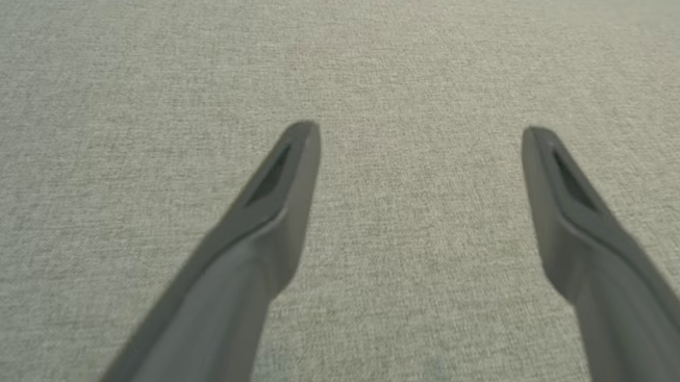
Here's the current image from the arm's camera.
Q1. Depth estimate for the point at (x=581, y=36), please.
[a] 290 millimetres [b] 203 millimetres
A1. [a]

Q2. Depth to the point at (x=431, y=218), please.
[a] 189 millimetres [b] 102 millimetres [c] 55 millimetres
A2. [a]

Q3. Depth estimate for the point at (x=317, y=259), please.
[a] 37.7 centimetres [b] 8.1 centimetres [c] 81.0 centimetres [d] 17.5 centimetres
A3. [d]

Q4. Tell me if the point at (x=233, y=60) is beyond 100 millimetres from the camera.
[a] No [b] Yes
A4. [b]

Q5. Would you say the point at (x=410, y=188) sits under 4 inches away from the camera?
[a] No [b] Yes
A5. [a]

